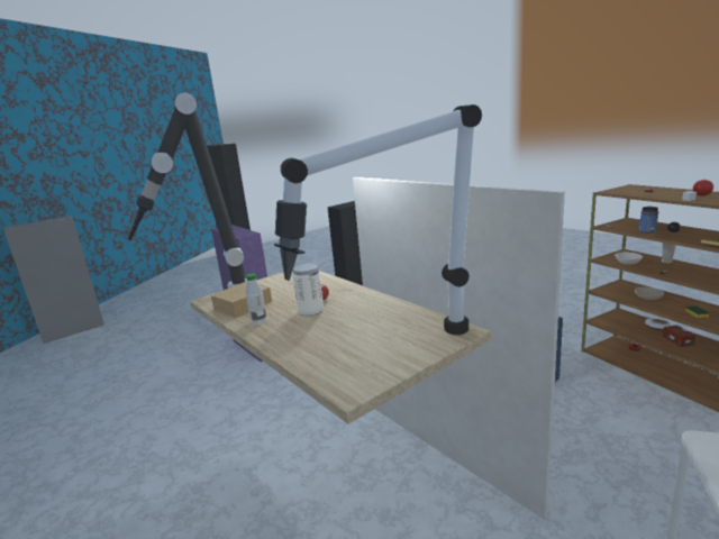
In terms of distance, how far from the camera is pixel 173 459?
2228mm

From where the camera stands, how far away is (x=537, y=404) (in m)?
1.60

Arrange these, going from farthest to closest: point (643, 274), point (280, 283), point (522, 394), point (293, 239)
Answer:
point (643, 274)
point (280, 283)
point (522, 394)
point (293, 239)

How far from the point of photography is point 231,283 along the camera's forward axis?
1733 millimetres

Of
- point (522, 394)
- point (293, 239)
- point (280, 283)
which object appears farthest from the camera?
point (280, 283)

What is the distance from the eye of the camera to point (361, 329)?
52.58 inches

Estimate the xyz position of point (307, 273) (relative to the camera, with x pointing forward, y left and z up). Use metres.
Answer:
(1.417, 0.163, -0.012)

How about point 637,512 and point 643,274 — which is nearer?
point 637,512

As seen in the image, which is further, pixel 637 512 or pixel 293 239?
pixel 637 512

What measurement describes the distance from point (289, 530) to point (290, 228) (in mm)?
1362

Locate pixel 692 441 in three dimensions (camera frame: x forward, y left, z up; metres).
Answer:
(1.411, -1.038, -0.537)

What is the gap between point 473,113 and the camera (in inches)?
42.53

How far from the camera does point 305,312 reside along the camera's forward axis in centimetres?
145.6

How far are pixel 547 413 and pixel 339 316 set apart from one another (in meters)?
0.81

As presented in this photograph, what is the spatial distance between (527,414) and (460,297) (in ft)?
2.32

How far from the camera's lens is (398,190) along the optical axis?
1860 millimetres

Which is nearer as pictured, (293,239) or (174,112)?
(293,239)

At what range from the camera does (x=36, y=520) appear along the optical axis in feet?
6.38

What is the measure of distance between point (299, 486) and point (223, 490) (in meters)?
0.34

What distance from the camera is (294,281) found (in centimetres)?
143.7

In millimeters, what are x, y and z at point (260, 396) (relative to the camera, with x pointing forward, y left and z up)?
(2678, 588, -754)

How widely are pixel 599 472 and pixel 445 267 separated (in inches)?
53.13

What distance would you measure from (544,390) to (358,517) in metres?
0.89
